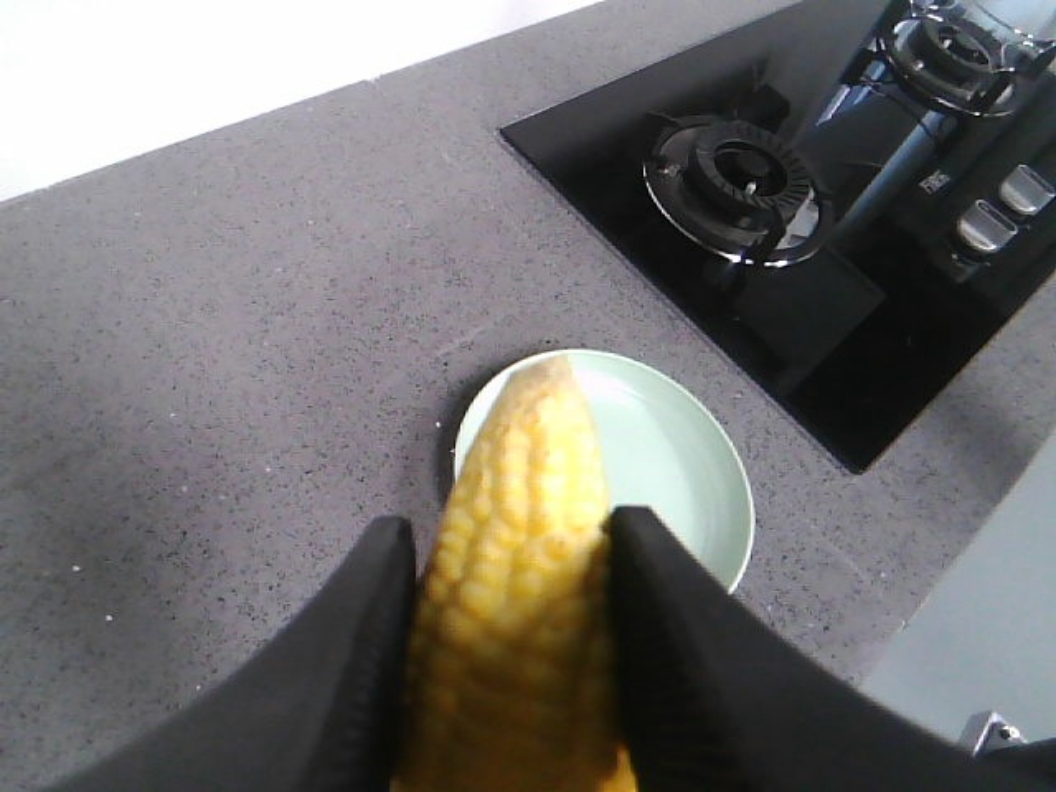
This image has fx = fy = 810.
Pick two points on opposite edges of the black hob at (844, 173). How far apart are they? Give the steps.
Real size ≈ 40.7 cm
Endpoints: (706, 41), (1000, 323)
Apparent size = √((1000 − 706)² + (323 − 41)²) = 407 px
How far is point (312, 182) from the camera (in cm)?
63.4
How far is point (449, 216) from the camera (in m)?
0.651
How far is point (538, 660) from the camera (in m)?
0.094
